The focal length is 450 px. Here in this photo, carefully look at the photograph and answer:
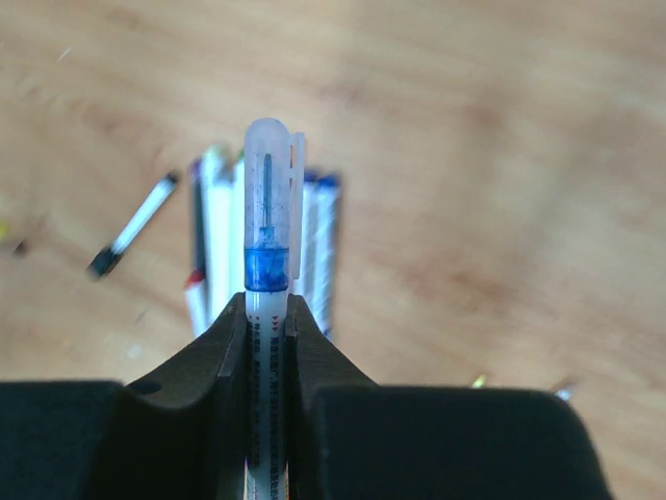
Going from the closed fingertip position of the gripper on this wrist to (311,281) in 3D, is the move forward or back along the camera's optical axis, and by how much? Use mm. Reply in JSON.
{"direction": "forward", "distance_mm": 112}

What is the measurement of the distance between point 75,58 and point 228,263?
173 mm

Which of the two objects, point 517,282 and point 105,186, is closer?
point 517,282

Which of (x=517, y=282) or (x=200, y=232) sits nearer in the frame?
(x=517, y=282)

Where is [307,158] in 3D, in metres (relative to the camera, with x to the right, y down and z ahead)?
(-0.015, -0.051, 0.249)

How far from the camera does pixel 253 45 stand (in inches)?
9.48

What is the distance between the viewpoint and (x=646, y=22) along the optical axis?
7.50 inches

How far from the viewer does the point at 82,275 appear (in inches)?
13.11

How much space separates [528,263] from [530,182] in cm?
3.9

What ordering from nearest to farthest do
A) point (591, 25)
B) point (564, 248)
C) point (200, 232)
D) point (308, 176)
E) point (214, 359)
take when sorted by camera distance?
point (214, 359), point (591, 25), point (564, 248), point (308, 176), point (200, 232)

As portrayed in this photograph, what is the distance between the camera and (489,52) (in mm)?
209

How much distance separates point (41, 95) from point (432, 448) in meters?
0.364

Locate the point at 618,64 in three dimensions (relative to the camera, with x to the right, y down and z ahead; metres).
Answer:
(0.118, -0.077, 0.197)

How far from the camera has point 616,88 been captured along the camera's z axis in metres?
0.199

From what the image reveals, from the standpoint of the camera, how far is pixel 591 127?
0.206m

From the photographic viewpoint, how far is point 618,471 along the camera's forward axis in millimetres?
245

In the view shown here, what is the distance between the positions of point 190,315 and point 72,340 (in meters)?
0.134

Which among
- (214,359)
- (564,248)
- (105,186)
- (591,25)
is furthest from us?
(105,186)

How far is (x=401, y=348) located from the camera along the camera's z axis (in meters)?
0.264

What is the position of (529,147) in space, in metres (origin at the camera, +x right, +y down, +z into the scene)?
(0.090, -0.047, 0.215)

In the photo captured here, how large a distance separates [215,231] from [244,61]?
0.099m

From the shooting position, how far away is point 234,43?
244 mm

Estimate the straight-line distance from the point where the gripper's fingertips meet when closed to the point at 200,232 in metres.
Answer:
0.146

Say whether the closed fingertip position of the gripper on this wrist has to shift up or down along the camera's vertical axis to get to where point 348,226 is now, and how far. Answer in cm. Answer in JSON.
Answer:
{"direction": "up", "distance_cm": 3.2}

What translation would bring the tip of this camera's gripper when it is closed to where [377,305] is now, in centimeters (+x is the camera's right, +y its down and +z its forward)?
(4.5, 1.3, 11.3)

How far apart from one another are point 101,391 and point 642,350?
0.836ft

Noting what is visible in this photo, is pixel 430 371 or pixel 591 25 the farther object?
pixel 430 371
